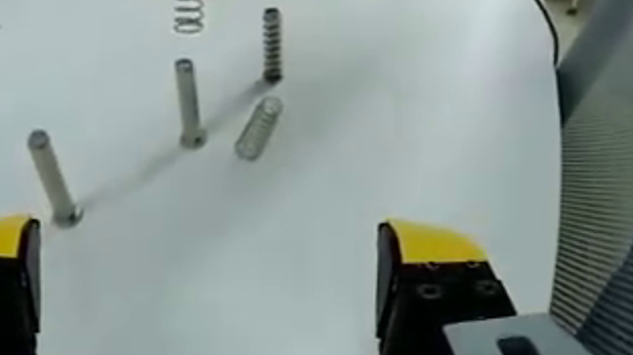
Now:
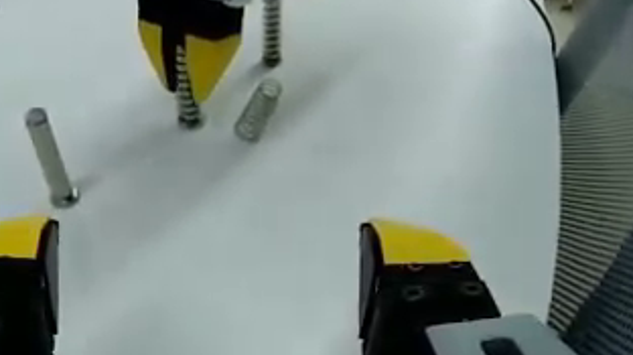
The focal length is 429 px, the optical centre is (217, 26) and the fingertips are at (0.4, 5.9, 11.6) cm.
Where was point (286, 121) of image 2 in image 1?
[287, 137]
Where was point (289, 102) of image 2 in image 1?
[290, 118]
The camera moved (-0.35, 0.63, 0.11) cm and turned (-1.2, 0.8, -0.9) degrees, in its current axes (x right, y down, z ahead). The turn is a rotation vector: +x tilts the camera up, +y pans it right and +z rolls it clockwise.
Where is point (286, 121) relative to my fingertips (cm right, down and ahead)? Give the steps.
In image 1: (287, 137)
Lens distortion: small
Corrected for the turn = (287, 137) rotated by (1.2, -0.8, 0.9) degrees = (279, 128)
Disparity in x = 279 - 286 = -7 px, too small to triangulate
Depth by eye ≈ 27.1 cm
Right of the camera ≈ 4.4 cm
Down from the camera ≈ 6.2 cm
Offset = (right, down, depth) - fingertips = (4.4, 6.2, 27.1) - (0.4, 5.9, 11.6) = (4.0, 0.3, 15.5) cm
Between the fingers? no
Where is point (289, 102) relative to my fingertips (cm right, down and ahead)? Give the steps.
In image 1: (290, 118)
Lens distortion: small
Corrected for the turn = (290, 118) rotated by (1.2, -0.8, 0.9) degrees = (282, 110)
Disparity in y = 110 - 102 = 8 px, too small to triangulate
Depth by eye ≈ 29.1 cm
Right of the camera = (x - centre x) * depth / focal length = (289 - 217) * 29.1 / 429 = 4.9 cm
Down from the camera = (y - centre y) * depth / focal length = (102 - 26) * 29.1 / 429 = 5.2 cm
Offset = (right, down, depth) - fingertips = (4.9, 5.2, 29.1) - (0.4, 5.9, 11.6) = (4.5, -0.7, 17.5) cm
Between the fingers? no
